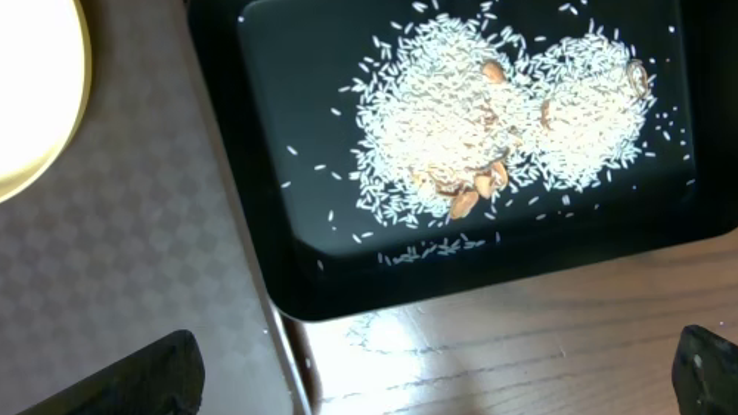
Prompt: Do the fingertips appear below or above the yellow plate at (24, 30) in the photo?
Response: below

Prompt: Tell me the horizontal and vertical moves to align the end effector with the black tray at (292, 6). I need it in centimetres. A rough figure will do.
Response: left: 8 centimetres and up: 6 centimetres

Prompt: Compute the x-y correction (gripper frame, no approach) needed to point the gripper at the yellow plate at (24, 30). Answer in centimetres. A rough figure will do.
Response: left: 22 centimetres and up: 5 centimetres

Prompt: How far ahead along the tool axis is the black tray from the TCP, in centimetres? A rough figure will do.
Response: approx. 21 centimetres

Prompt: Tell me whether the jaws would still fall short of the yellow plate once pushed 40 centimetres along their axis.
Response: no

